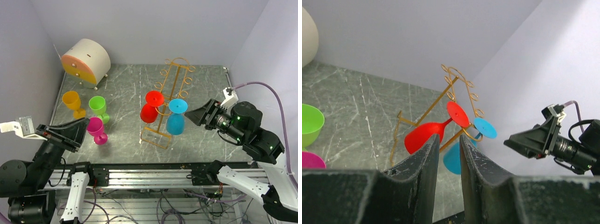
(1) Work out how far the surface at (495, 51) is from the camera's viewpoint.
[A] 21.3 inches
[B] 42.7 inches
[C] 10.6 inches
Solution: [B] 42.7 inches
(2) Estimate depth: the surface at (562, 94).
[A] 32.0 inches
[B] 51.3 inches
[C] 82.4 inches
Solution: [A] 32.0 inches
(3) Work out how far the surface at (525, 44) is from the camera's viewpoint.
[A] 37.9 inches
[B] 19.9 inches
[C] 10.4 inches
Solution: [A] 37.9 inches
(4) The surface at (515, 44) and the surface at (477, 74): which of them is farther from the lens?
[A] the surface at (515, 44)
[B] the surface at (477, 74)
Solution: [B] the surface at (477, 74)
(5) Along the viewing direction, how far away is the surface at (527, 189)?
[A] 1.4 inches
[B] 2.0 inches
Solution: [A] 1.4 inches
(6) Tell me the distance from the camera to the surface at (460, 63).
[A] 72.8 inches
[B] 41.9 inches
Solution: [B] 41.9 inches
